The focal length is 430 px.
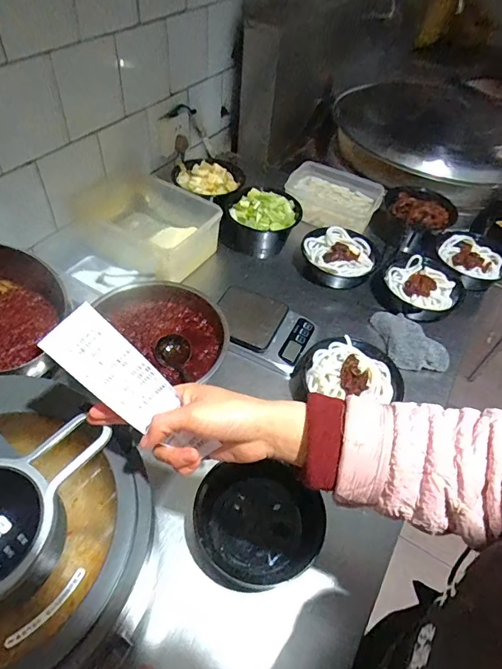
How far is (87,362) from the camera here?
14.91 inches

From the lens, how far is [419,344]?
82.3cm

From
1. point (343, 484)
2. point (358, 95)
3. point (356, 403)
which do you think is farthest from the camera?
point (358, 95)

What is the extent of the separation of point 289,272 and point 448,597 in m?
0.77

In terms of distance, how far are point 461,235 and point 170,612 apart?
1.00 meters

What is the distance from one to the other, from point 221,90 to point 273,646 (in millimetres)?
1300

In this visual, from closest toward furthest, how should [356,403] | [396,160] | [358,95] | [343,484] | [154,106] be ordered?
[343,484]
[356,403]
[154,106]
[396,160]
[358,95]

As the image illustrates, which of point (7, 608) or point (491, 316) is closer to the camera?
point (7, 608)

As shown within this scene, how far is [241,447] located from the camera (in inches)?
15.13

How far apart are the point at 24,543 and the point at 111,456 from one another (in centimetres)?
12.1

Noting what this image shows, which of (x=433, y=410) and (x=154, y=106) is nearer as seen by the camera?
(x=433, y=410)

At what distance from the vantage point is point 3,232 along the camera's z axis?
0.78 metres

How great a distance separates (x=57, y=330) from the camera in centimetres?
36.8

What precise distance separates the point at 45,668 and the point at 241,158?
4.128ft

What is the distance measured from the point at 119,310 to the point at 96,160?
0.39 meters

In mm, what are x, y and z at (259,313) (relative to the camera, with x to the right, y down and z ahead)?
(17, -42, 841)

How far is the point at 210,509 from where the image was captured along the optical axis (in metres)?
0.59

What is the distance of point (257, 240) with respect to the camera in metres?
0.94

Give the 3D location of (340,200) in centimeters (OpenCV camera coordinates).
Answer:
(22.7, -34.3, 108.6)

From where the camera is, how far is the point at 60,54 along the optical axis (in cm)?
73.2

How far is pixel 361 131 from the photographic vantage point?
1443mm

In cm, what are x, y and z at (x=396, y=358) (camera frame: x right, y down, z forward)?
(27.7, 4.6, 80.9)
